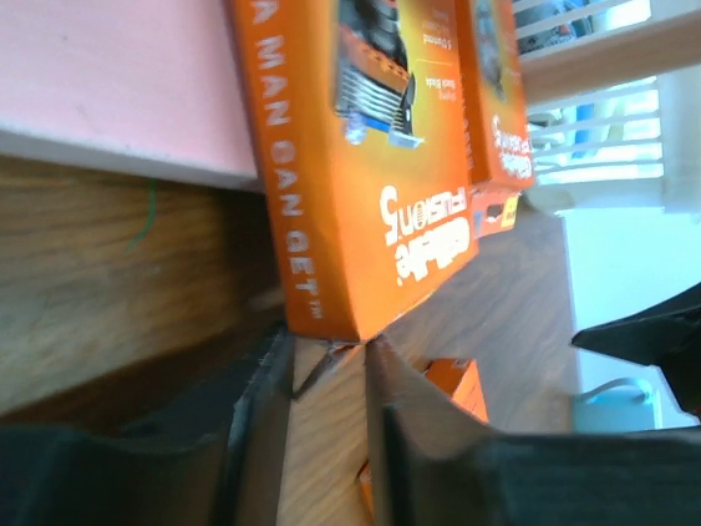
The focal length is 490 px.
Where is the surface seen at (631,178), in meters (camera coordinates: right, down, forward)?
(0.245, -0.073, 0.415)

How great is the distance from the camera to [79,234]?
116 mm

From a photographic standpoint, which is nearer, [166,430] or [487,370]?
[166,430]

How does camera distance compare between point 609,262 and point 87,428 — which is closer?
point 87,428

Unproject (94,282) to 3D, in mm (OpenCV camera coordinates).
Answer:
(-62, 5, 118)

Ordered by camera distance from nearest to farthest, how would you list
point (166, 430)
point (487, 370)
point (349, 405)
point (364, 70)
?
1. point (166, 430)
2. point (364, 70)
3. point (349, 405)
4. point (487, 370)

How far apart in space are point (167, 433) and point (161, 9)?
8.7 centimetres

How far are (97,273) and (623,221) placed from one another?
0.82 meters

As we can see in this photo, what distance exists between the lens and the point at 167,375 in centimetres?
13.4

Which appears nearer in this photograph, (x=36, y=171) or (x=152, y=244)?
(x=36, y=171)

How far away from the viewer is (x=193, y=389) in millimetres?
93

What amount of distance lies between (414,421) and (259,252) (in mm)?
104

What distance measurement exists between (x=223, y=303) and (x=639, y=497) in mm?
135

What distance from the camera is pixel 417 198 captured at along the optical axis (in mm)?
158

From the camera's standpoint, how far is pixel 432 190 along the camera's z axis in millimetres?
169

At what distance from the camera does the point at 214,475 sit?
0.06m

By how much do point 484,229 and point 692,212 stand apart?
0.29m

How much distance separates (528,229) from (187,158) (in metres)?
0.48

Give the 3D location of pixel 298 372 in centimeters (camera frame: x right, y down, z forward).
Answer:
(-1.9, 4.0, 18.0)

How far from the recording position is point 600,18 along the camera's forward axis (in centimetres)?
36.4

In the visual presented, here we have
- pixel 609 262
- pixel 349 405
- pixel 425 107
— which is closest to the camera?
pixel 425 107

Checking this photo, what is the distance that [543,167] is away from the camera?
17.40 inches

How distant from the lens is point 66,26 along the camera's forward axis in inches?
3.40
